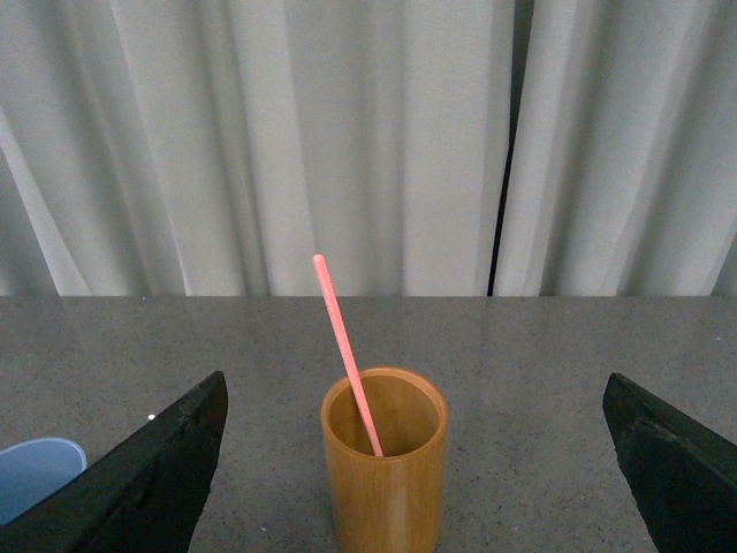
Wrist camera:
1. What is the depth value of the spot at (146, 445)? Answer in a sentence.
In camera coordinates, the spot at (146, 445) has a depth of 7.5 centimetres.
2. Please verify whether the lens is less than 40 centimetres from the spot at (189, 311). Answer yes or no.
no
3. Estimate depth: the chopstick at pixel (346, 355). Answer in a sentence.
Relative to the camera, the chopstick at pixel (346, 355) sits at a depth of 31.4 centimetres.
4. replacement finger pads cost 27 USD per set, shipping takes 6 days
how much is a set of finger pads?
A set of finger pads costs 27 USD.
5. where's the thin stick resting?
In the orange-brown cup
6. Which is at less depth: the point at pixel (384, 471) or the blue cup at pixel (33, 476)? Answer in a sentence.
Depth-wise, of the point at pixel (384, 471) and the blue cup at pixel (33, 476), the nearer is the point at pixel (384, 471).
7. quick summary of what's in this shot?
An orange-brown cup with a pink stick in it stands on a dark grey surface between two black gripper fingers, with part of a blue cup at the left and pale curtains behind.
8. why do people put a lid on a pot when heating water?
A lid traps heat and steam, so the water boils faster.
